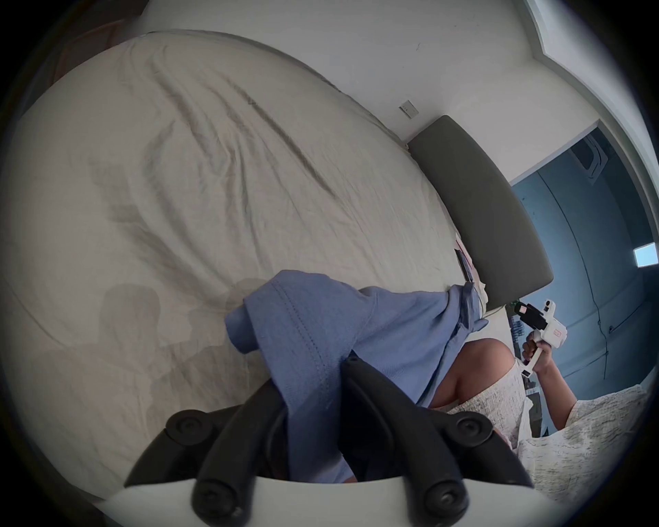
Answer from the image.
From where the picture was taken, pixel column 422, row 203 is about 67.2cm away.
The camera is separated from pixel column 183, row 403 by 7.8cm.
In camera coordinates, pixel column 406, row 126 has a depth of 128.1cm.
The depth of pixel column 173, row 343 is 9.2cm.
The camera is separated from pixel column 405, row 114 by 116.9cm.
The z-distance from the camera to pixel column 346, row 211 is 27.7cm.
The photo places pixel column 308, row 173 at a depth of 25.8cm.
